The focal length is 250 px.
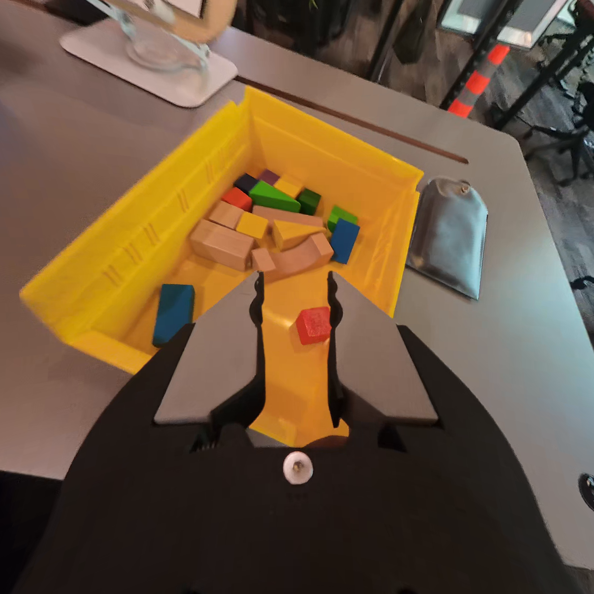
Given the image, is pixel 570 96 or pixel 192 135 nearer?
pixel 192 135

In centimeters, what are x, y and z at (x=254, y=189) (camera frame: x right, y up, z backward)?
(-5.2, 13.1, -30.4)

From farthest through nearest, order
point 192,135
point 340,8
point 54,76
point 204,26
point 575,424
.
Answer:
point 340,8
point 54,76
point 575,424
point 204,26
point 192,135

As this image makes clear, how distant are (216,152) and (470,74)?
0.72 m

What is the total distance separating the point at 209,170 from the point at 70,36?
398mm

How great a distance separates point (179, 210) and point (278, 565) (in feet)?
0.84

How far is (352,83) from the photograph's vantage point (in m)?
0.53

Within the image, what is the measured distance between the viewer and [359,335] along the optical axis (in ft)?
0.29

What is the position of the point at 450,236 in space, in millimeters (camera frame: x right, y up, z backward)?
(233, 91, -377)

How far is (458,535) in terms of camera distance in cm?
4.1

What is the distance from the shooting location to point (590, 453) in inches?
11.41

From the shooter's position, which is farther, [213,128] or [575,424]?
[575,424]

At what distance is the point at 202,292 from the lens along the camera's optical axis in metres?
0.27

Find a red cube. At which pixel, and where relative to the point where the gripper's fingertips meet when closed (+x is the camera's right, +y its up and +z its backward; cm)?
(313,324), offset (1.7, -4.2, -9.2)

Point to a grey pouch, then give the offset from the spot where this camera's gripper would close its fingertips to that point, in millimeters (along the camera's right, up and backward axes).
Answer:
[450,238], offset (231, 74, -222)

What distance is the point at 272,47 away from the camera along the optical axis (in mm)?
515

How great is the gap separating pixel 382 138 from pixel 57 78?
0.51 meters

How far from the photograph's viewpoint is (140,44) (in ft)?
1.32

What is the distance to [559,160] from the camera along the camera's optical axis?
7.564 feet

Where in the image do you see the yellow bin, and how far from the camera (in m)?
[128, 244], 0.194 m
